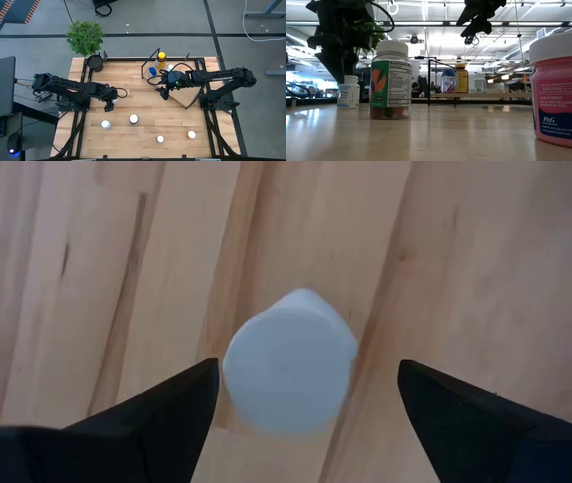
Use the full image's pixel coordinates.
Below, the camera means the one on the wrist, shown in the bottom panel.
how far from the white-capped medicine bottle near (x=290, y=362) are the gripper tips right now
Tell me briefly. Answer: The fingertips are 2.6 centimeters from the white-capped medicine bottle near (x=290, y=362).
